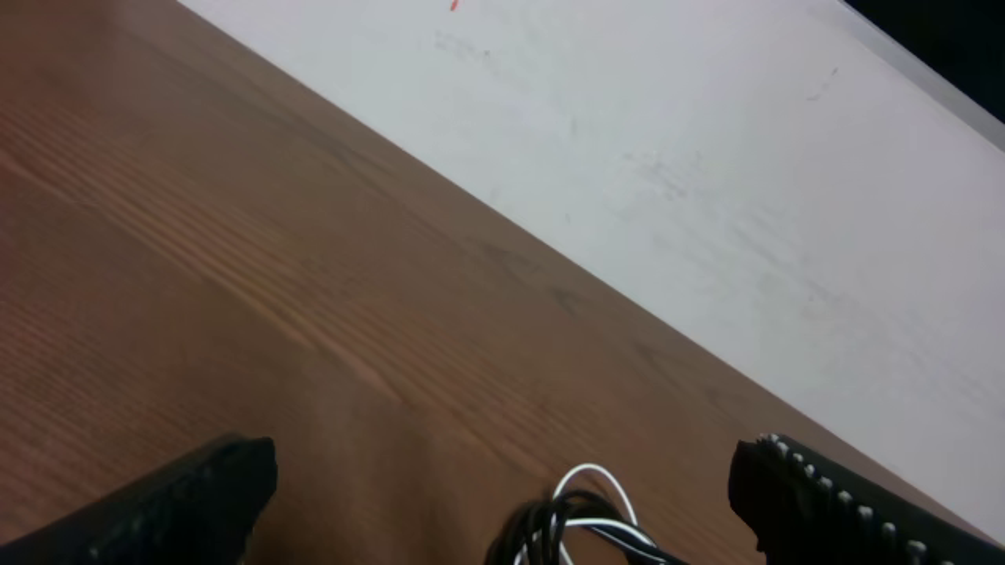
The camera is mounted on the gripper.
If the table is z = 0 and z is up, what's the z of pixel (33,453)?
0.0 centimetres
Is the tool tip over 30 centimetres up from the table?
no
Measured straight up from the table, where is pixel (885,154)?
28.1 centimetres
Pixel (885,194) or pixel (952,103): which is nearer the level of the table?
pixel (885,194)
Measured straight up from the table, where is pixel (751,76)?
26.6 centimetres
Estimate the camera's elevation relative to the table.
23.7 centimetres
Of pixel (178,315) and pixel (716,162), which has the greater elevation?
pixel (716,162)
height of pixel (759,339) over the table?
5.0 centimetres
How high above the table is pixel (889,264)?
20.1 centimetres
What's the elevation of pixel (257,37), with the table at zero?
2.4 centimetres
